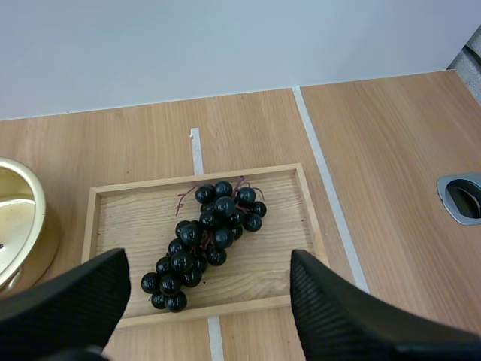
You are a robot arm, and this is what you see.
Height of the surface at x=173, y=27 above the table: 11.8 cm
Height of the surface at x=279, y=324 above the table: 0.0 cm
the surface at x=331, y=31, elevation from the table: 9.2 cm
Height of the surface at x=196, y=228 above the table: 5.9 cm
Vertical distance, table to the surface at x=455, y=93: 0.0 cm
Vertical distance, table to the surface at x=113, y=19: 13.4 cm
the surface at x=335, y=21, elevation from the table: 10.5 cm
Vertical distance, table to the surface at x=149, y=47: 9.5 cm
